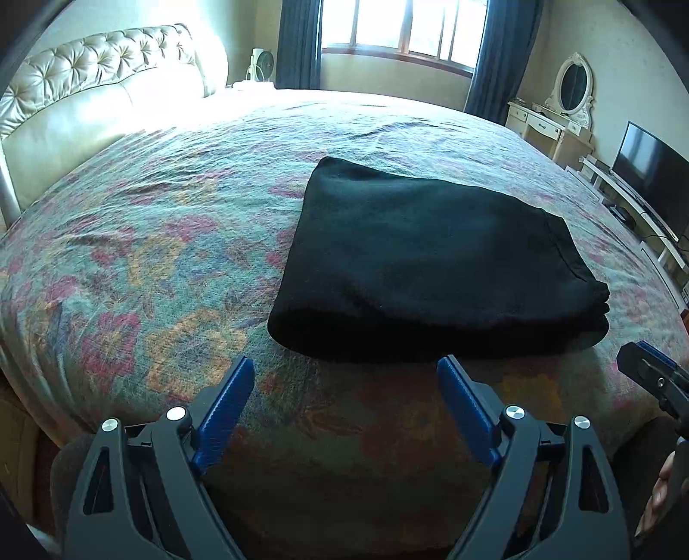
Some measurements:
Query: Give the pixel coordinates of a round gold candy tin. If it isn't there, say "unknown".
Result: unknown
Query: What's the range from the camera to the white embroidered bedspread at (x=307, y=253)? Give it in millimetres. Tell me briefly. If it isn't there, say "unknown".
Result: unknown
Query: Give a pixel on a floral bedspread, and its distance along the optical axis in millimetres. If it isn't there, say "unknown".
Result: (x=142, y=241), 228 mm
